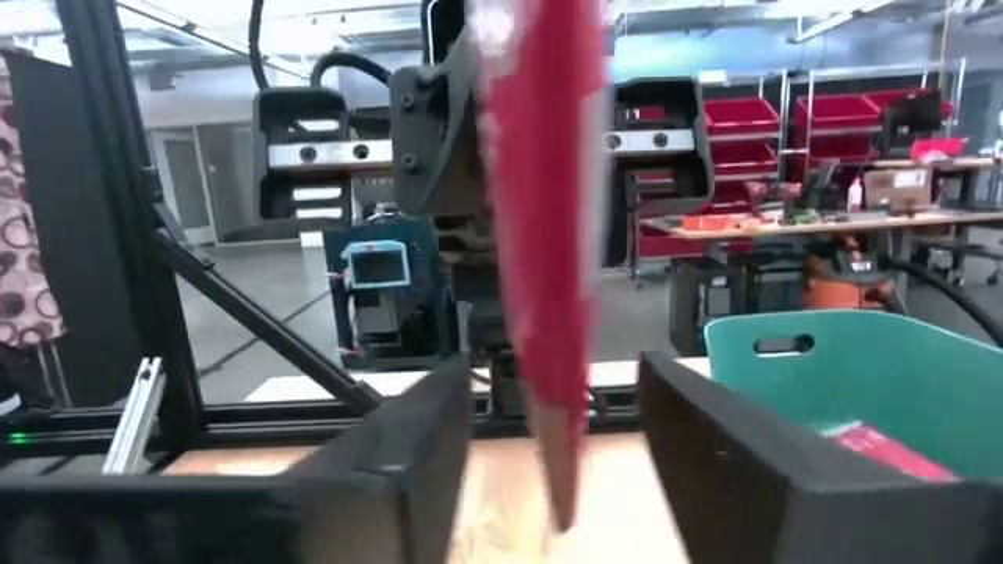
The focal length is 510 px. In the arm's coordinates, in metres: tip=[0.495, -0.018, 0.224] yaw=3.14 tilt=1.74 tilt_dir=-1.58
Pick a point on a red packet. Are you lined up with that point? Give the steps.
Red packet: pixel (561, 232)
Where the gripper would land if lowered straight down: (555, 410)
Error right in the image: about 0.002 m
Error up in the image: about -0.012 m (measured parallel to the ground, though from here the point appears above the landing spot)
Image right, in the arm's axes = (cos(yaw), sin(yaw)) = (cos(3.14), sin(3.14)) = (-1.000, 0.002)
Image up, in the arm's axes = (-sin(yaw), cos(yaw)) = (-0.002, -1.000)
Move = error right * image right + error up * image up = 0.002 * (-1.000, 0.002) + (-0.012) * (-0.002, -1.000) = (-0.002, 0.012) m
Target = tip + move = (0.495, -0.018) + (-0.002, 0.012) = (0.493, -0.006) m
Distance to move = sqrt((-0.002)^2 + 0.012^2) = 0.012 m
Lined up (within 0.02 m)? 0.012 < 0.02, so yes
